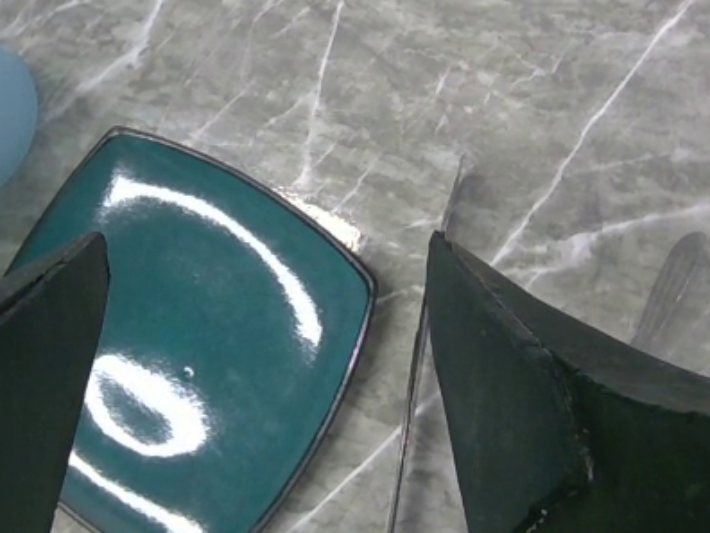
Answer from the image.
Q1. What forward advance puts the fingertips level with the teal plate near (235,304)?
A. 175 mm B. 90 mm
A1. B

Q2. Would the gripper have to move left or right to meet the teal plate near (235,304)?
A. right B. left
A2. B

